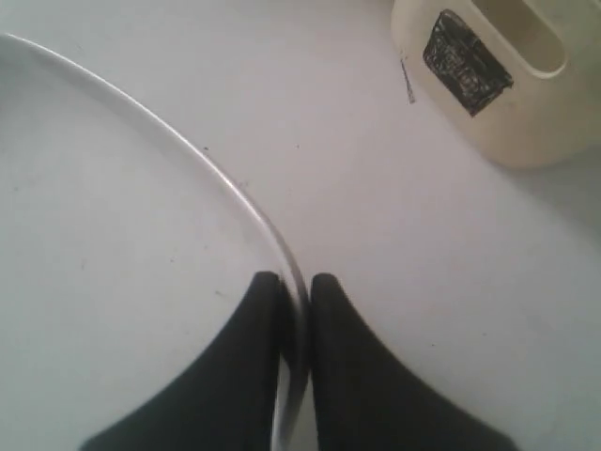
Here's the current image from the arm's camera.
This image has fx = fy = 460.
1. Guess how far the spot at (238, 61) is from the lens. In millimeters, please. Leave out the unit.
342
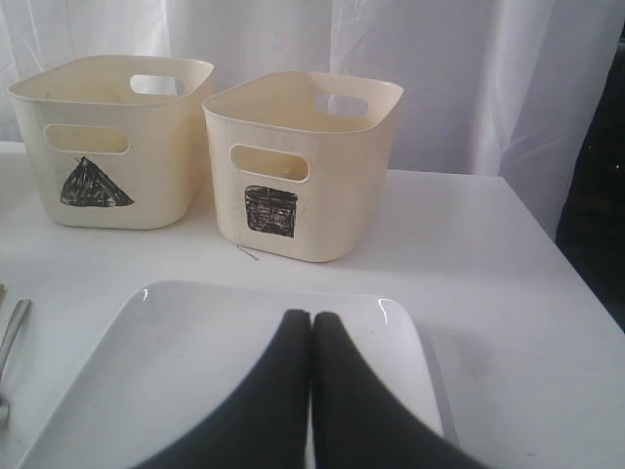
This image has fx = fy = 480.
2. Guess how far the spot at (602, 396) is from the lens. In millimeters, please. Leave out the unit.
368
